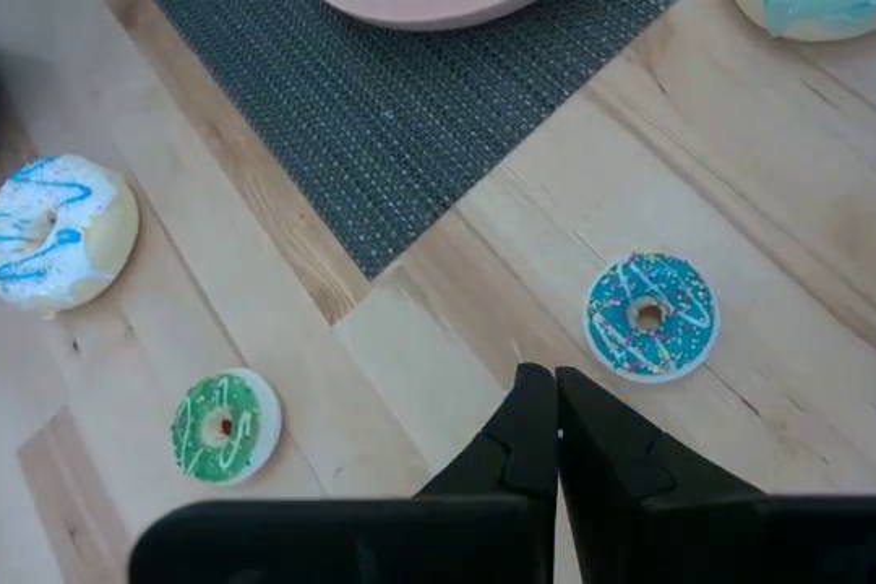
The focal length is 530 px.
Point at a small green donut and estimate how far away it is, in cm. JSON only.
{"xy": [229, 411], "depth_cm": 22.7}
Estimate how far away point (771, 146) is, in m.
0.211
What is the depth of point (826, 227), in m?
0.199
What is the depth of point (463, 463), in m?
0.066
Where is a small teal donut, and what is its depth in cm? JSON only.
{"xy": [651, 310], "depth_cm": 20.0}
